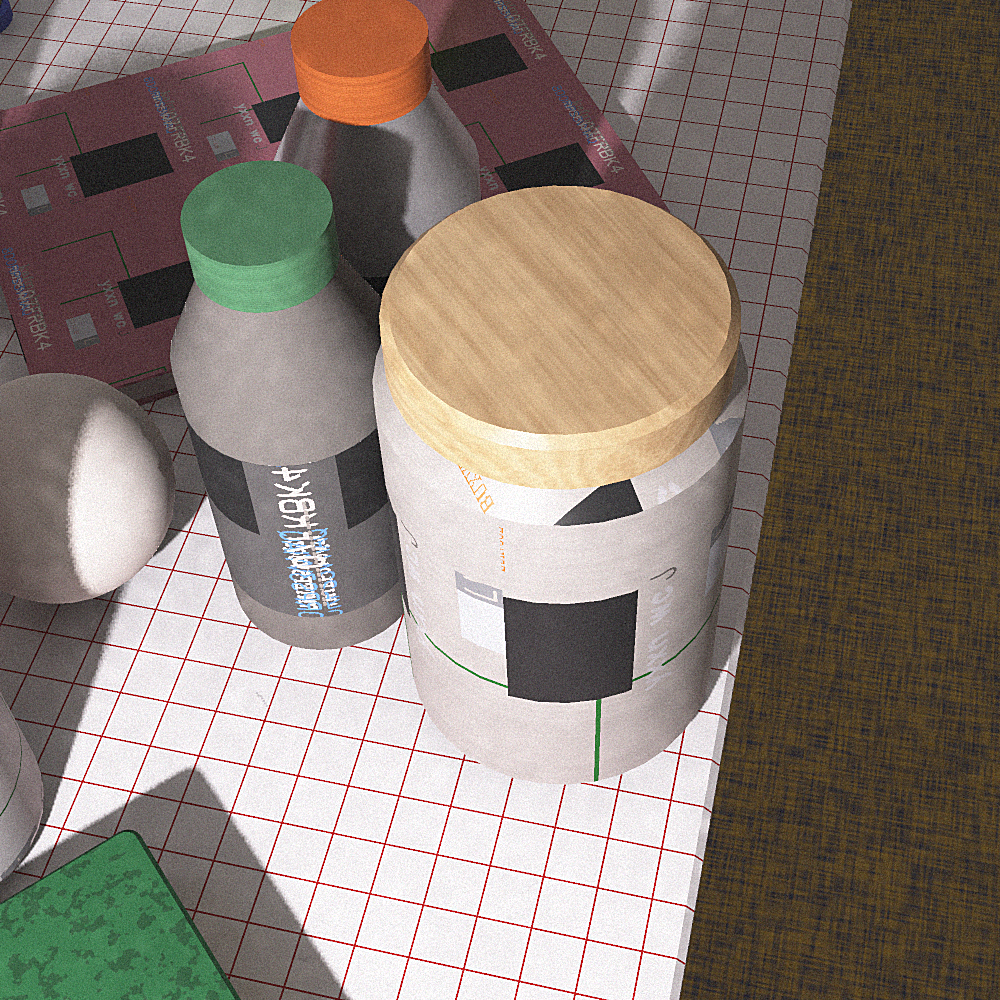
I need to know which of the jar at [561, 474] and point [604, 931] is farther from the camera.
point [604, 931]
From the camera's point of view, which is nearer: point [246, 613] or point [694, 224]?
point [246, 613]
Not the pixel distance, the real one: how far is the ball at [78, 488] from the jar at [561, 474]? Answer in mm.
141
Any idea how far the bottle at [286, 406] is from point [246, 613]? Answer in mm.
92
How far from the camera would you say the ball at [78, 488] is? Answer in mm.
381
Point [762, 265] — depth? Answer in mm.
484
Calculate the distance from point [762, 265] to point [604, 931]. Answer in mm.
211
